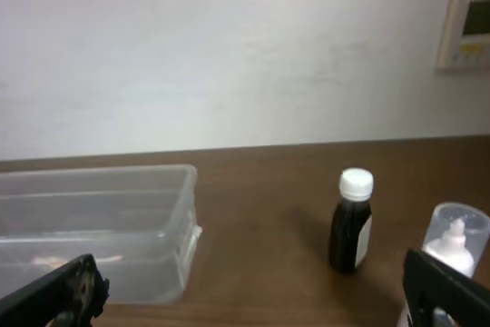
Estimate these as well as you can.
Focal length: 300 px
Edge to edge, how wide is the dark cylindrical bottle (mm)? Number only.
37
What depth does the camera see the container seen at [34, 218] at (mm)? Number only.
412
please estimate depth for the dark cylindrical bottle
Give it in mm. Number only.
290
